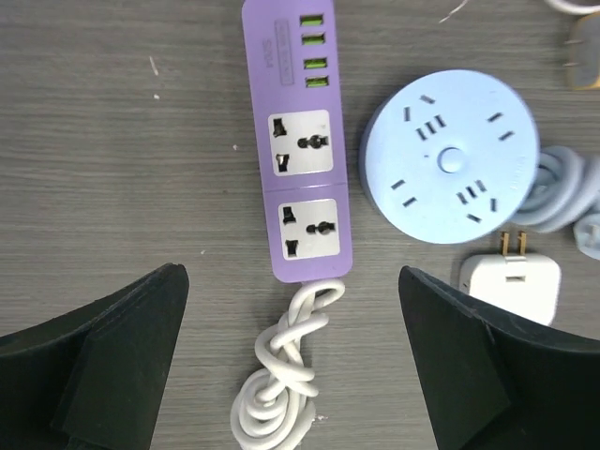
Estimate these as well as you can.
- fingertip distance (the purple power strip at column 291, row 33): 0.13 m
- the yellow plug at column 582, row 66 left-right relation to gripper: right
- the yellow plug at column 582, row 66 along-axis offset from the fingertips: 0.14 m
